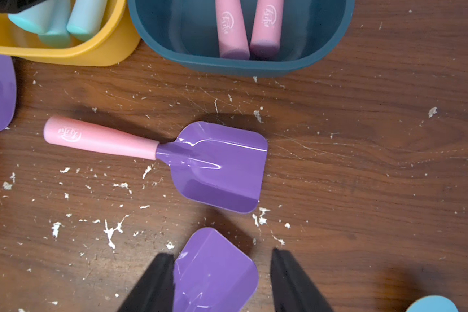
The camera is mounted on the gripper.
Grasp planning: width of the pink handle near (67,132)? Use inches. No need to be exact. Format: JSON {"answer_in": 1}
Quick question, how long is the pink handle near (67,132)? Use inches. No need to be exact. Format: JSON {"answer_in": 4}
